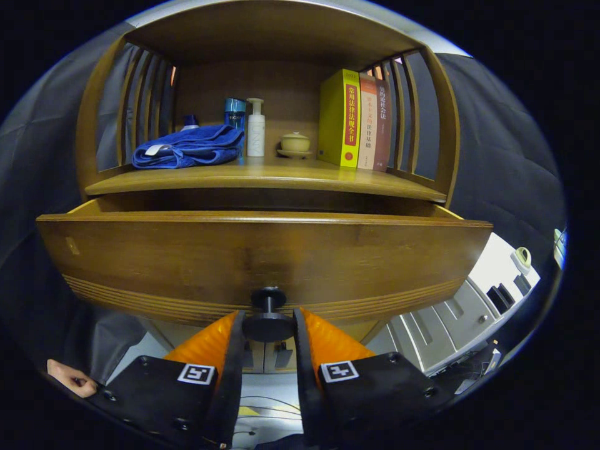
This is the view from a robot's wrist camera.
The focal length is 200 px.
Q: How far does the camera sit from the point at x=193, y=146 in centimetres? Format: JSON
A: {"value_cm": 28.1}
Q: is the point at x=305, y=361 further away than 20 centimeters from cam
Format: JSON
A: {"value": false}
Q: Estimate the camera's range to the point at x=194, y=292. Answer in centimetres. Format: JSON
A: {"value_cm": 14.1}
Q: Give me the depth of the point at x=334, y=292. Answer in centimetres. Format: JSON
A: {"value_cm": 16.2}
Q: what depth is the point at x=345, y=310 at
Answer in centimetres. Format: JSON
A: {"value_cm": 16.8}
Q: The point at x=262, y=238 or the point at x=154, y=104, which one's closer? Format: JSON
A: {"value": "point at x=262, y=238"}
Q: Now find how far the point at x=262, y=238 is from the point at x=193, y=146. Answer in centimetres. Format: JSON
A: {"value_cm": 26.4}
